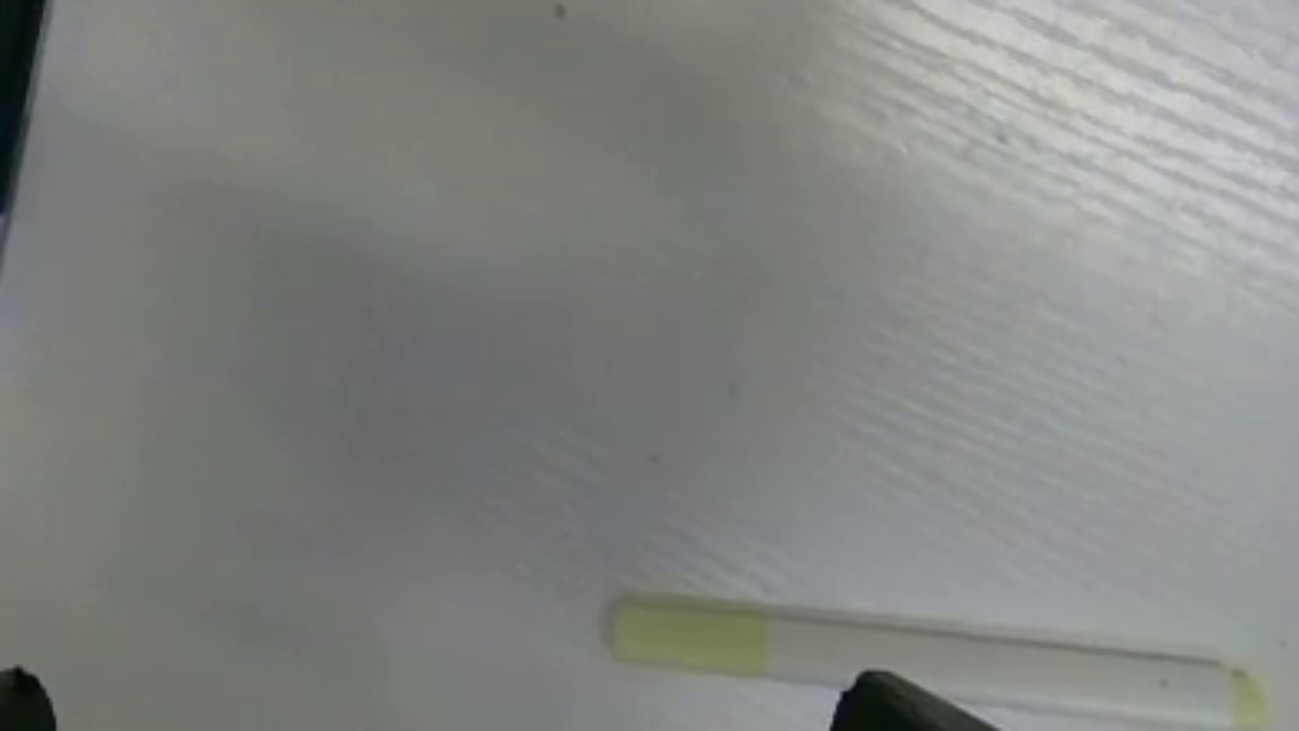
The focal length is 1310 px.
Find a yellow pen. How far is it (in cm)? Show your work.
Position in the image: (940, 659)
Edges: (604, 624), (1265, 698)
Span in pixels = sqrt((1265 - 604)^2 + (698 - 624)^2) = 665 px
Real span: about 12.7 cm
Distance from the camera = focal length * real span / span in pixels = 1310 * 12.7 / 665 = 25.0 cm
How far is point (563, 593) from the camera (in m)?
0.27
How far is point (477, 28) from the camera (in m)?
0.24
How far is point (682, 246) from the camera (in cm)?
24.1
